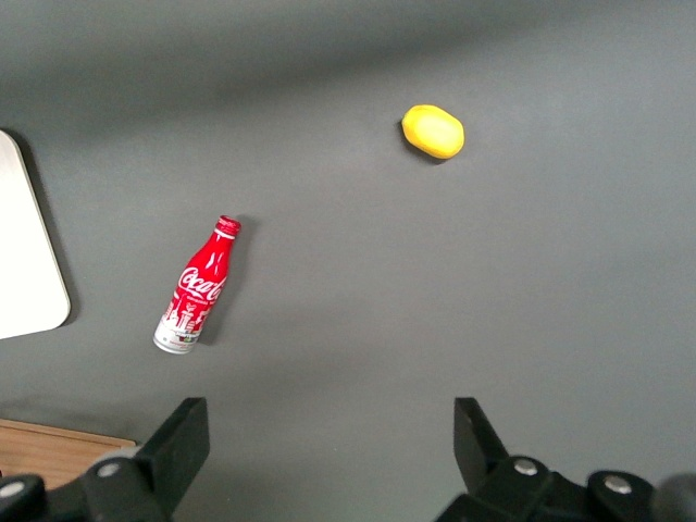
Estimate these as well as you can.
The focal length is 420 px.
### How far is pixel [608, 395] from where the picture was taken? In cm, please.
roughly 64.2 centimetres

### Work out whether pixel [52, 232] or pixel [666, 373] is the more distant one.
pixel [666, 373]

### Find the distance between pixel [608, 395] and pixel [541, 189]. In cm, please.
roughly 34.1 centimetres

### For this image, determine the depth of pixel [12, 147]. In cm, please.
roughly 52.7 centimetres

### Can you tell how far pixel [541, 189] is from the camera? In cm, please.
roughly 57.7 centimetres

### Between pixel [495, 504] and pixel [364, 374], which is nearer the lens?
pixel [495, 504]

